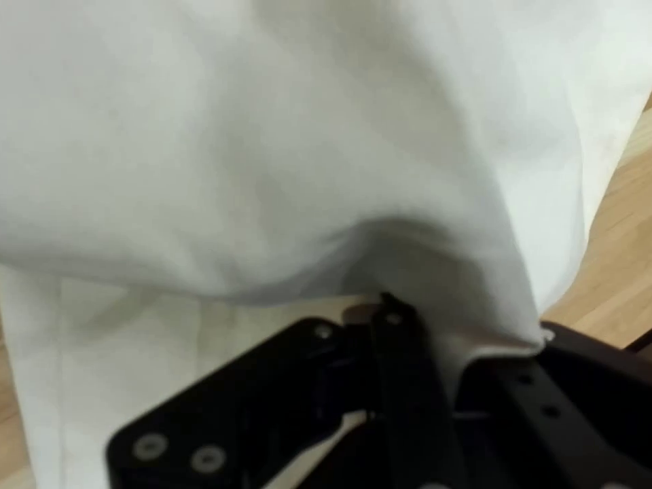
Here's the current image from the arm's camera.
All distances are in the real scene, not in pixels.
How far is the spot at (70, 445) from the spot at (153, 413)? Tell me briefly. I'd say 11.6 cm.
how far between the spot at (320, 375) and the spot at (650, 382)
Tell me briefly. Around 6.8 cm, point to point.
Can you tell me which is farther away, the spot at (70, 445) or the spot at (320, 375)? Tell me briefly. Looks like the spot at (70, 445).
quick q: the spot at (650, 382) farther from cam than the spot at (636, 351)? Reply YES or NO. NO
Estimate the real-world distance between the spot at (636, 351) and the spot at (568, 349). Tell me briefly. Looks like 276.7 cm.
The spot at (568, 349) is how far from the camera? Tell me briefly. Roughly 11.4 cm.
